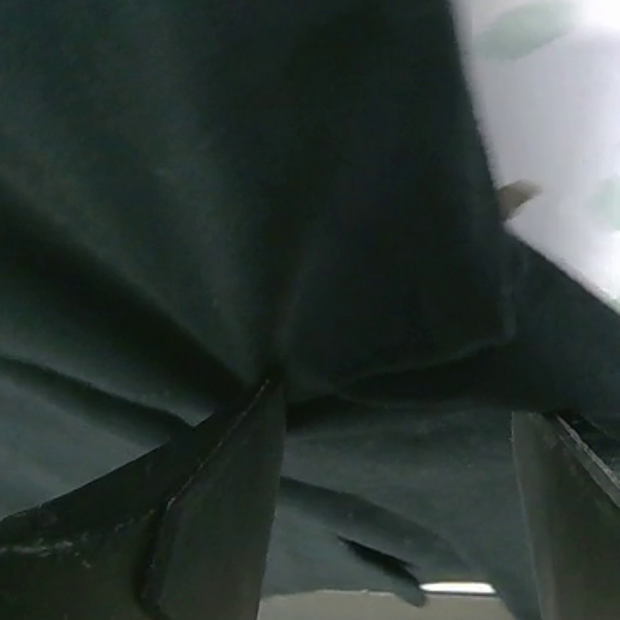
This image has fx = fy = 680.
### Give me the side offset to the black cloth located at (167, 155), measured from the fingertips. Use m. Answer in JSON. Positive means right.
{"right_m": -0.033}

